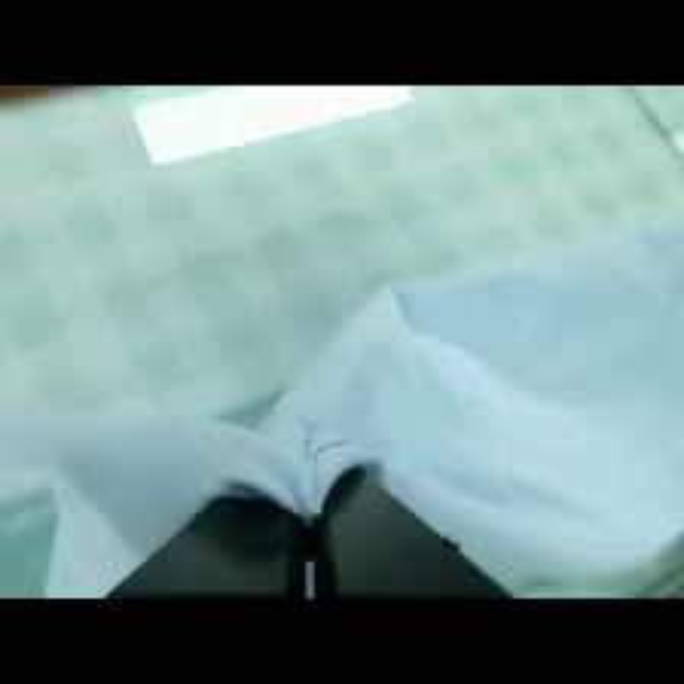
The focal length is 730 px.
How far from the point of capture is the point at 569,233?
82.0cm

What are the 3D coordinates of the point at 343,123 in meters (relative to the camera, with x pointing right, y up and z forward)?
(0.027, 0.250, 0.794)

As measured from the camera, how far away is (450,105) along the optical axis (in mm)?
856

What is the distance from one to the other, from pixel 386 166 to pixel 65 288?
0.364m

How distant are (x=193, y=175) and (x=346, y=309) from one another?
7.98 inches

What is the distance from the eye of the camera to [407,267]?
745mm

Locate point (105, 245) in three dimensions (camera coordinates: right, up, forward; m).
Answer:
(-0.194, 0.099, 0.668)

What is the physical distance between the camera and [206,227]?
0.704 meters

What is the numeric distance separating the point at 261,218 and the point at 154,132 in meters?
0.135

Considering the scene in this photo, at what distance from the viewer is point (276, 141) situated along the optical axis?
76.0cm

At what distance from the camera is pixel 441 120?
84.0 centimetres

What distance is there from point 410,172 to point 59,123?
0.363m

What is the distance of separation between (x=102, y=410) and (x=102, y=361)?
1.73 inches

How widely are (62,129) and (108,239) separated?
12.7cm

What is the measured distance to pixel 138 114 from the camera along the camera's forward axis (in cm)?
72.6

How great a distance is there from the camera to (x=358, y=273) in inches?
28.64

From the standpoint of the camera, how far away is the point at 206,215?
27.92 inches

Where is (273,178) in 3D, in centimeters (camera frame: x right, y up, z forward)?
(-4.6, 17.9, 74.7)
